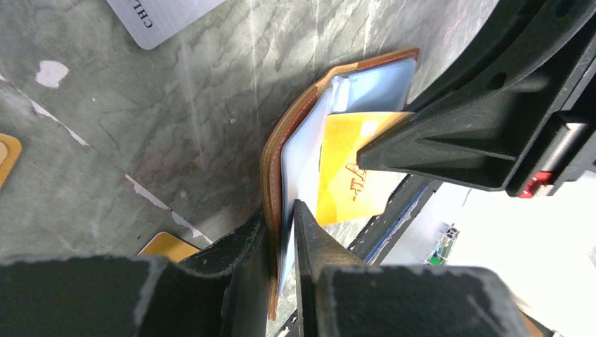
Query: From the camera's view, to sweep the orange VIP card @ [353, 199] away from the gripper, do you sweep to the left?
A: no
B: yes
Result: A
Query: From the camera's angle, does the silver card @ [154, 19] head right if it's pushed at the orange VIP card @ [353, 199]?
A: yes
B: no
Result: A
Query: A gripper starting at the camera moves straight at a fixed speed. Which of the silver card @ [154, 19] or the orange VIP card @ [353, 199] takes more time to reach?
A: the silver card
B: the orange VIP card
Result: B
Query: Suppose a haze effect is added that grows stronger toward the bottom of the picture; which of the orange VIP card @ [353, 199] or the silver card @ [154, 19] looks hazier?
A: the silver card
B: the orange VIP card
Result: B
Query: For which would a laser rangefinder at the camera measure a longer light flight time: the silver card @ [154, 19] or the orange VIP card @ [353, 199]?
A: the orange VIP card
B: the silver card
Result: A
